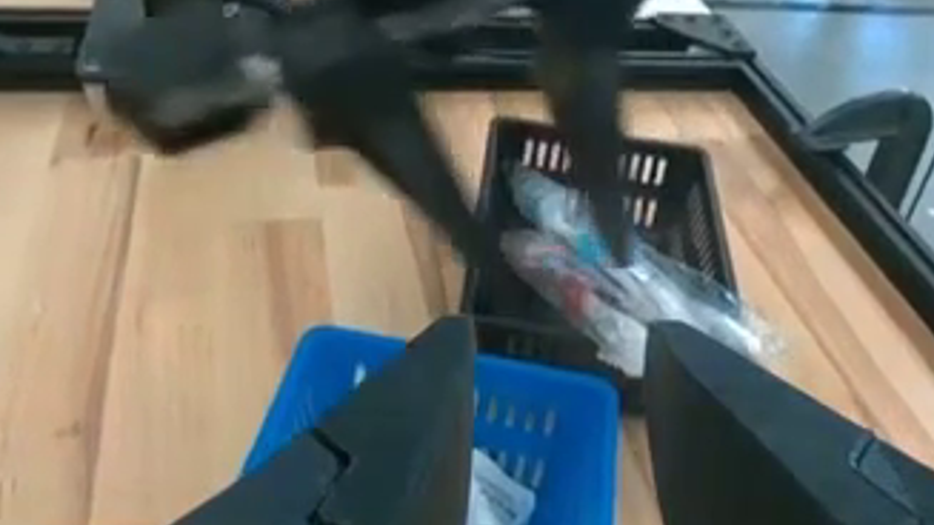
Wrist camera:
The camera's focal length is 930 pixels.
Is the black bin seen at (672, 198) closer to the left or right edge of the photo?
Answer:
right
To look directly at the black bin seen at (672, 198), should a person facing the camera head-on turn left or right?
Answer:
left
